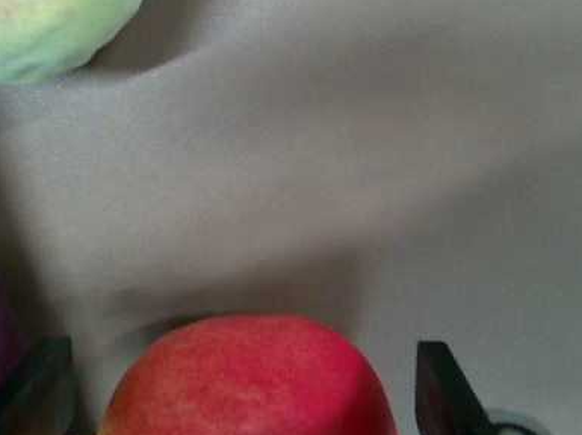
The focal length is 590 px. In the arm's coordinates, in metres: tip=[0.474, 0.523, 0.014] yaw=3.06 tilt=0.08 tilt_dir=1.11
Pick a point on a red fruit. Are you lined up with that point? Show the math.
Red fruit: at (242, 408)
Spot straight below the gripper: (249, 354)
Gap right in the image ≈ 0.002 m
Gap up in the image ≈ 0.010 m (measured in the arm's xy plane; from this camera angle, the point appears below the landing spot)
Image right, in the arm's axes = (cos(yaw), sin(yaw)) = (cos(3.06), sin(3.06)) = (-0.997, 0.082)
Image up, in the arm's axes = (-sin(yaw), cos(yaw)) = (-0.082, -0.997)
Move = gap right * image right + gap up * image up = 0.002 * (-0.997, 0.082) + 0.010 * (-0.082, -0.997) = (-0.003, -0.010) m
Target = tip + move = (0.474, 0.523) + (-0.003, -0.010) = (0.471, 0.513) m
Length of the move = sqrt((-0.003)^2 + (-0.010)^2) = 0.010 m
Lined up (within 0.02 m)? 0.010 < 0.02, so yes
